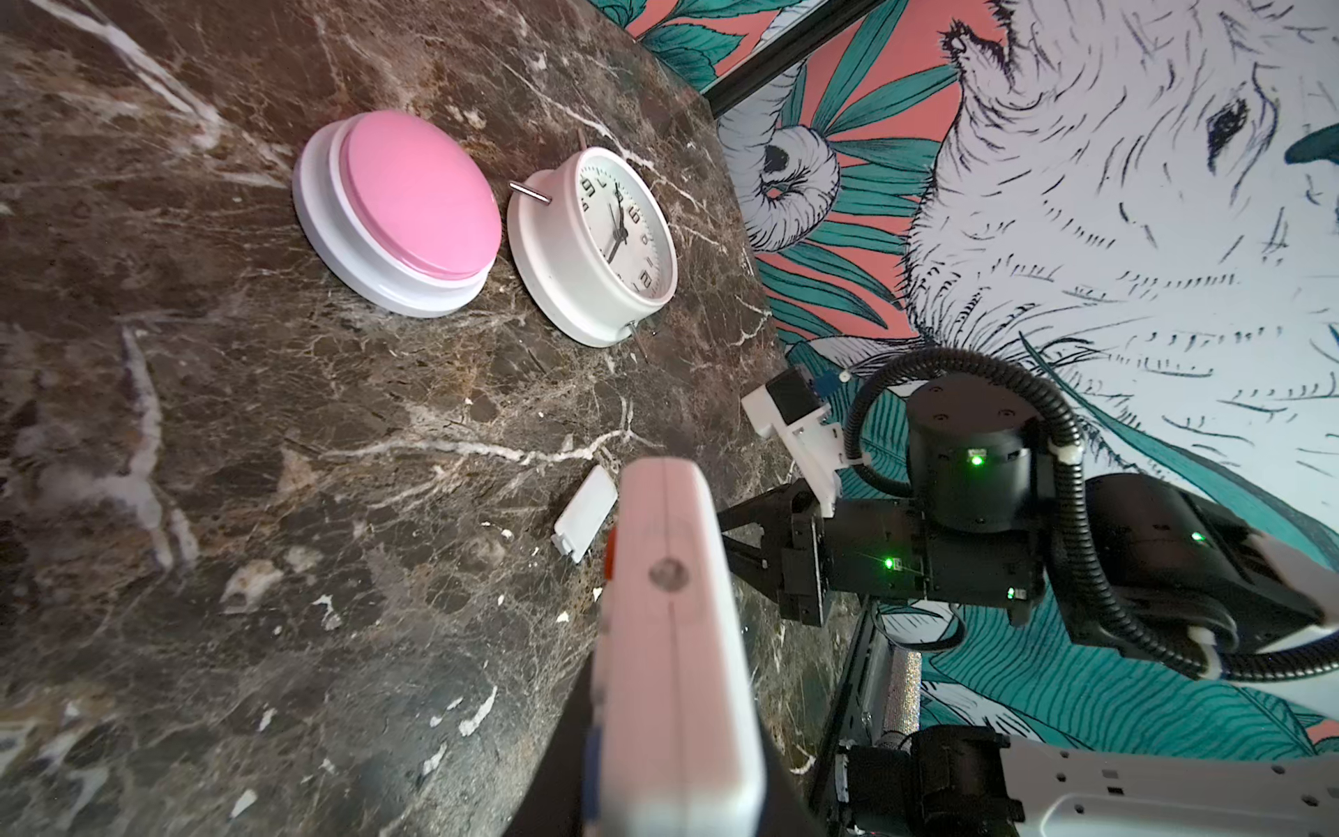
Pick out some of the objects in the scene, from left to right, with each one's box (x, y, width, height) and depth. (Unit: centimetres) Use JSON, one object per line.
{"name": "pink push button", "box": [339, 111, 163, 171], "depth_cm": 20.4}
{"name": "white alarm clock", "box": [507, 147, 170, 200], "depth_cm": 26.2}

